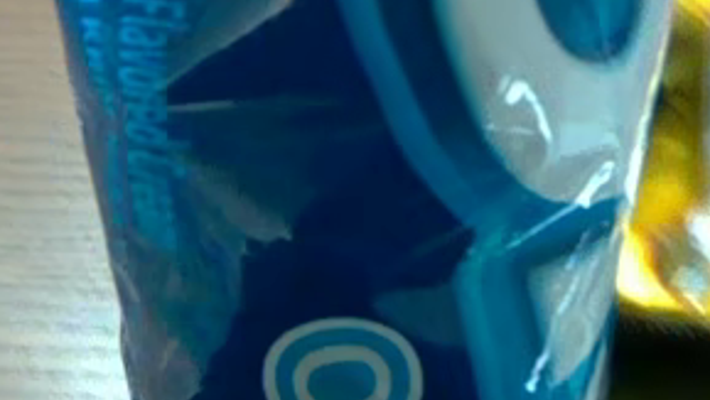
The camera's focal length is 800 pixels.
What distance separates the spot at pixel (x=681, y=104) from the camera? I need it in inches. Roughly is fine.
7 in
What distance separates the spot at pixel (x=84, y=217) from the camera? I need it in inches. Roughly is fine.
9 in
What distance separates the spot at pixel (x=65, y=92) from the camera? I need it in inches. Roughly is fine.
8 in
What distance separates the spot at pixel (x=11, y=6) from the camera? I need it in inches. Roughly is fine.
8 in
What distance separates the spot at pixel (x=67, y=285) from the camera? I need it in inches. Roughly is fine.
9 in
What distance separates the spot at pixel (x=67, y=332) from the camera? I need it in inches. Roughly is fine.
9 in
